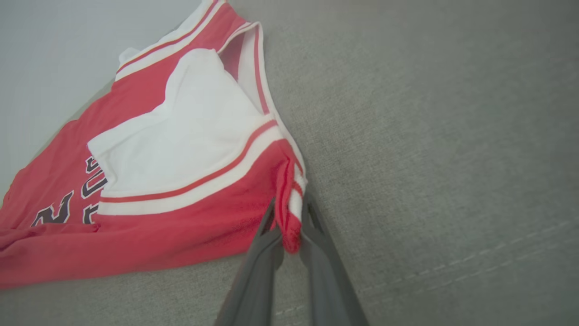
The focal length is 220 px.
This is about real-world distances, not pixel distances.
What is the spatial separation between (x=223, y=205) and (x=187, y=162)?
0.129ft

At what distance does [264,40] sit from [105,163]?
0.15 metres

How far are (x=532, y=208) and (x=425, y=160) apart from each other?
3.8 centimetres

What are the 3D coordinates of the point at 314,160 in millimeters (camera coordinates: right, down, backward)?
(13, -10, -115)

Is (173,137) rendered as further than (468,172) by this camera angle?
Yes

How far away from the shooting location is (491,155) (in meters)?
0.08

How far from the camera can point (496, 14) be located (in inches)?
4.12

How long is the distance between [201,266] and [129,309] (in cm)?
5.8

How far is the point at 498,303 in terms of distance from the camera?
71mm

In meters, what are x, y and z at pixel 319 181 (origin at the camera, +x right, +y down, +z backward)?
(0.015, 0.001, -0.111)

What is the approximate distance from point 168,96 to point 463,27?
7.48 inches

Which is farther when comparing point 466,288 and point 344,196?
point 344,196

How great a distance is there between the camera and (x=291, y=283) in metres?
0.10

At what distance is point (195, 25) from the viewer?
208 mm

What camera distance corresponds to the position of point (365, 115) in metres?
0.11

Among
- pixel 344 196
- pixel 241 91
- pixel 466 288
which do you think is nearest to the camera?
pixel 466 288

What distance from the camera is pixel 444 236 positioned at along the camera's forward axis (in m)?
0.08

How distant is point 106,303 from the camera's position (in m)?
0.14

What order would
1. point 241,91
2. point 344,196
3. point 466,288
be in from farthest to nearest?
point 241,91, point 344,196, point 466,288

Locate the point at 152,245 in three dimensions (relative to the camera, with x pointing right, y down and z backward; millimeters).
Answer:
(-78, 38, -128)

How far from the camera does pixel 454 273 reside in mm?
78

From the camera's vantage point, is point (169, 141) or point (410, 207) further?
point (169, 141)
